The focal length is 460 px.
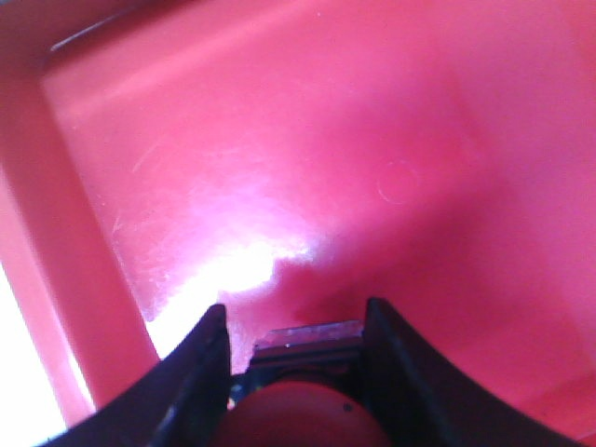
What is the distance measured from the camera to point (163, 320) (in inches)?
7.07

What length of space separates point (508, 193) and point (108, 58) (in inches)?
6.44

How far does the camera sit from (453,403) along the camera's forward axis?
0.232 feet

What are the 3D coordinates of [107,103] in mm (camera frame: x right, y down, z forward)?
(-75, -44, 186)

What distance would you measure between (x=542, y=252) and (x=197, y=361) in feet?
0.45

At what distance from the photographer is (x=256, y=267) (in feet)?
0.58

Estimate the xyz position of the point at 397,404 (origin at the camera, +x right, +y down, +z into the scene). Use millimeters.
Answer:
(19, 36, 87)

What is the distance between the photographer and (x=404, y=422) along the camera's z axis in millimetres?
82

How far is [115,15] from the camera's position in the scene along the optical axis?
0.592ft

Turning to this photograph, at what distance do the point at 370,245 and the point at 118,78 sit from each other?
0.12 metres

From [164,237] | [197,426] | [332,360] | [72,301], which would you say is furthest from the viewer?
[164,237]

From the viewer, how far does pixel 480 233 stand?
169 mm

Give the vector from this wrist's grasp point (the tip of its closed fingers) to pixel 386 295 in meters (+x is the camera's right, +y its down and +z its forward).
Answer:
(0.031, -0.001, 0.056)

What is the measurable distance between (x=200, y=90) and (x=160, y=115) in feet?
0.06

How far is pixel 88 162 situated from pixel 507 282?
16.7 cm

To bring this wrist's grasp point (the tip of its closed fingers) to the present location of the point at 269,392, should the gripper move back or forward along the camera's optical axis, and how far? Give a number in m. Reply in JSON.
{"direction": "back", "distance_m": 0.026}

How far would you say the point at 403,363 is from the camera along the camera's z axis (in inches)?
3.30

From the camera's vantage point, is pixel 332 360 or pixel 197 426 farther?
pixel 332 360

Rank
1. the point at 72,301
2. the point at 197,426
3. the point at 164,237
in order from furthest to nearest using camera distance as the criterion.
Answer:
the point at 164,237
the point at 72,301
the point at 197,426

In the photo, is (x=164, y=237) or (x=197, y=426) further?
(x=164, y=237)

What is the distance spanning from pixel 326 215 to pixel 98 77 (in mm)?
107

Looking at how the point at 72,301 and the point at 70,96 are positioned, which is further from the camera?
the point at 70,96

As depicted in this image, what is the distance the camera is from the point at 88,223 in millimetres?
179

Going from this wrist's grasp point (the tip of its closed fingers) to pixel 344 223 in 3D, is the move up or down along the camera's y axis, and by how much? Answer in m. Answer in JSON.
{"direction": "up", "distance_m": 0.028}

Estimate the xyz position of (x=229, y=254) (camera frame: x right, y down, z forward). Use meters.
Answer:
(-0.025, 0.016, 0.179)

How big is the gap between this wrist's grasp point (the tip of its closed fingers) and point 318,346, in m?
0.004

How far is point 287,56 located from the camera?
17.9 cm
